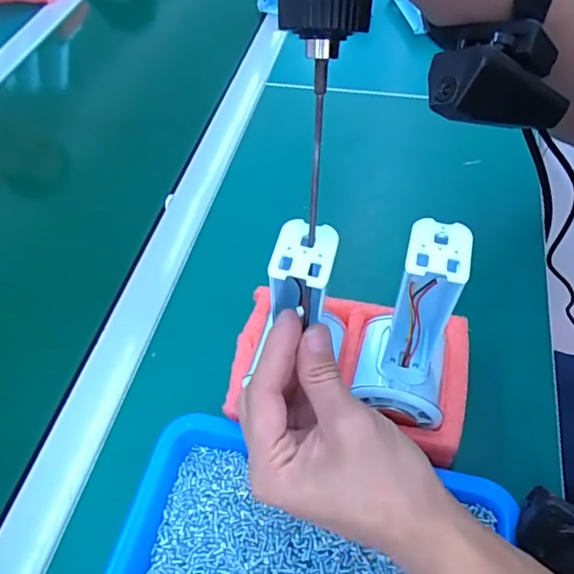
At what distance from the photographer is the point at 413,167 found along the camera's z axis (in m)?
0.477

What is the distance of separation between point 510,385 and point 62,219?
114.6 centimetres

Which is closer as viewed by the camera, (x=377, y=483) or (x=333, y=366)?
(x=377, y=483)

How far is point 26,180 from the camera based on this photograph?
1.159m

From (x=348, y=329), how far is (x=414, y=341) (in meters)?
0.055

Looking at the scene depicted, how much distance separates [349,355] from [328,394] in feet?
0.322

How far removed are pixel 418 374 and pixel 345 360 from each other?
5.5cm

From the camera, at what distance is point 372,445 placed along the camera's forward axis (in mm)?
207

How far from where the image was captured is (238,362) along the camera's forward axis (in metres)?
0.320

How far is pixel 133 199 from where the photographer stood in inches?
58.55

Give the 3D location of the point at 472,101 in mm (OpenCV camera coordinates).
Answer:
(82, -82, 216)

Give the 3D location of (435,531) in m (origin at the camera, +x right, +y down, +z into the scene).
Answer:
(0.061, 0.099, 0.198)

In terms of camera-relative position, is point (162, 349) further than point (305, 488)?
Yes

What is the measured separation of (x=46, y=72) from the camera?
0.906 m

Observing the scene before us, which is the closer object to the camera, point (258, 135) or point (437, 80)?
point (437, 80)

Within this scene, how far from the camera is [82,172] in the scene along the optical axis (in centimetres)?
135.3

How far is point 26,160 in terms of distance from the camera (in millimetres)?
1178

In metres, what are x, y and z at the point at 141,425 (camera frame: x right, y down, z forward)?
(-0.107, 0.101, 0.357)

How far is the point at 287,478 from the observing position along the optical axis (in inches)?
8.12

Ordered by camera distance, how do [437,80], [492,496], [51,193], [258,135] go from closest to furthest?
[437,80] < [492,496] < [258,135] < [51,193]

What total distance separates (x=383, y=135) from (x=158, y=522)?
1.259 ft

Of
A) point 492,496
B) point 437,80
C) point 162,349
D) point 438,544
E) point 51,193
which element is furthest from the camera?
point 51,193

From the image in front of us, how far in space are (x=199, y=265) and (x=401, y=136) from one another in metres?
0.231
